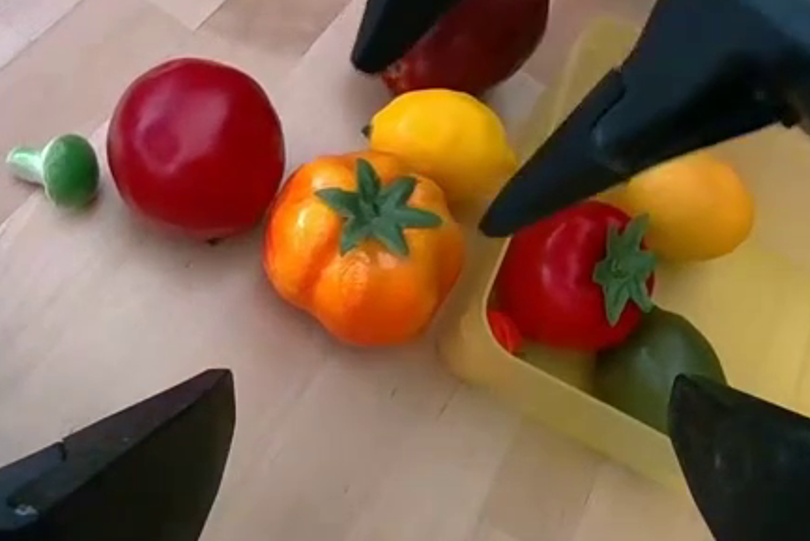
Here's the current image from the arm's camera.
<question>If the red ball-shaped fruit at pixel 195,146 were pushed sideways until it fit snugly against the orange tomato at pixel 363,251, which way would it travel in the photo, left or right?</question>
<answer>right</answer>
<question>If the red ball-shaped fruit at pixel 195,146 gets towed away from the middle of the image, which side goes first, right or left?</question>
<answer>left</answer>
